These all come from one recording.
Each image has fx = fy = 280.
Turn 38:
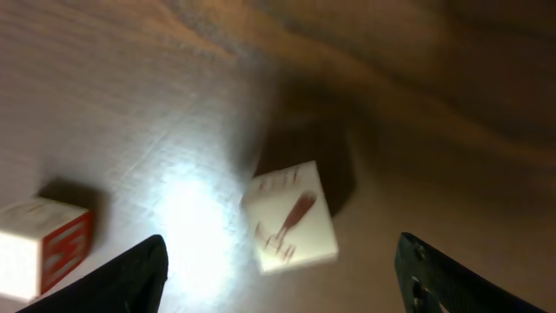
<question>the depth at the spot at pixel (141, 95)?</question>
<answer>~123 millimetres</answer>
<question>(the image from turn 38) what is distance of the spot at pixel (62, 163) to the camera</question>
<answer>~132 millimetres</answer>
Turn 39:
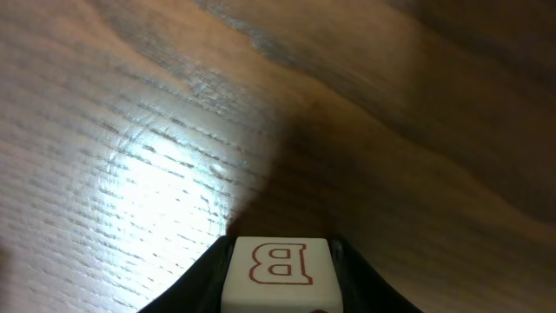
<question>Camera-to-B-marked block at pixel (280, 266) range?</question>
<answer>~80 millimetres</answer>
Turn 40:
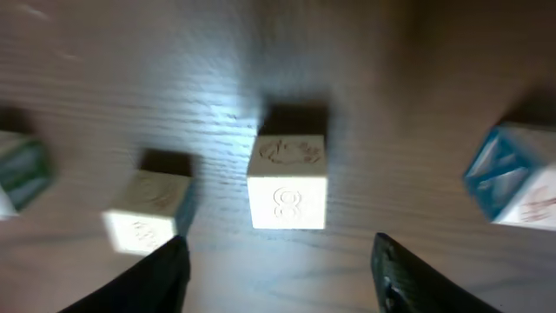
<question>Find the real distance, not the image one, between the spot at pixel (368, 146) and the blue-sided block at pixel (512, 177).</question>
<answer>~54 millimetres</answer>
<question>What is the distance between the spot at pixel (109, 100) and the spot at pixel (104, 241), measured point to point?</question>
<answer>~104 millimetres</answer>
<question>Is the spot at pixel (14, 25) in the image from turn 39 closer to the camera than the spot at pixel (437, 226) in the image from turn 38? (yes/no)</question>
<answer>yes</answer>
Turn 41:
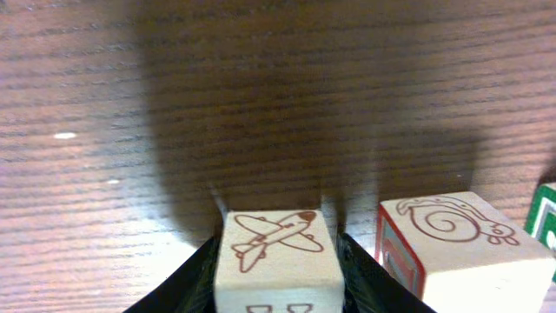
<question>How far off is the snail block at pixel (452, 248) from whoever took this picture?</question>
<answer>~71 millimetres</answer>
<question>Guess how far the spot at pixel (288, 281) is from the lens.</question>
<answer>~65 millimetres</answer>
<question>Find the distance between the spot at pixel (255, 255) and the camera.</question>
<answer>~72 millimetres</answer>
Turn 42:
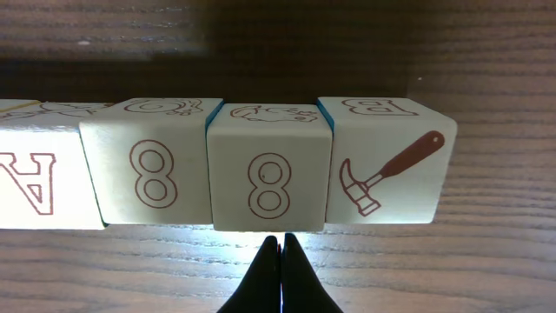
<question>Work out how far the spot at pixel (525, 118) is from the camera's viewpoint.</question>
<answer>~97 millimetres</answer>
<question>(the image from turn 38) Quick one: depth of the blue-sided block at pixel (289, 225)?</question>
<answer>~101 millimetres</answer>
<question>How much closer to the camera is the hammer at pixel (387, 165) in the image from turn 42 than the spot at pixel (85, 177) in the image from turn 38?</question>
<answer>62 millimetres</answer>
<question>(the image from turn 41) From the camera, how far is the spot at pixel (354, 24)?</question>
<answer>~69 millimetres</answer>
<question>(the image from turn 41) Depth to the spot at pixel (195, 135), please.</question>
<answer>~79 millimetres</answer>
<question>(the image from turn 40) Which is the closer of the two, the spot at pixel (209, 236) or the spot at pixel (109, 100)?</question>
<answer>the spot at pixel (109, 100)</answer>
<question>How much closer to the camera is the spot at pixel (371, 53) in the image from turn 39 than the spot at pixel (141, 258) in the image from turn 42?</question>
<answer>37 millimetres</answer>
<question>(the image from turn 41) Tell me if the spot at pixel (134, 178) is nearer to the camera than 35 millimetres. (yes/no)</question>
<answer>no</answer>
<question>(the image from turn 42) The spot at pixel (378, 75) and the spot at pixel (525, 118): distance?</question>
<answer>~55 millimetres</answer>
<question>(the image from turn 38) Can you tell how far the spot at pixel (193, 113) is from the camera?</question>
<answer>~123 millimetres</answer>
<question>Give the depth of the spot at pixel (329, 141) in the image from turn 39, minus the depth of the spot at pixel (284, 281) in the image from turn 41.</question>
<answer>23 millimetres</answer>
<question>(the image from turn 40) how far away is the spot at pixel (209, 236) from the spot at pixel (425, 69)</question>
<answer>~142 millimetres</answer>
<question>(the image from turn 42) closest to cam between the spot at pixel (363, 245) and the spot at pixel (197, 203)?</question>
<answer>the spot at pixel (197, 203)</answer>
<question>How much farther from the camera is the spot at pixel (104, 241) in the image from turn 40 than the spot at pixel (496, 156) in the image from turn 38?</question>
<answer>60 millimetres</answer>
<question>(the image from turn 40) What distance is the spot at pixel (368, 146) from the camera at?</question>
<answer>~127 millimetres</answer>
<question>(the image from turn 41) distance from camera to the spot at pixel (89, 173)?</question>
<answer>~83 millimetres</answer>
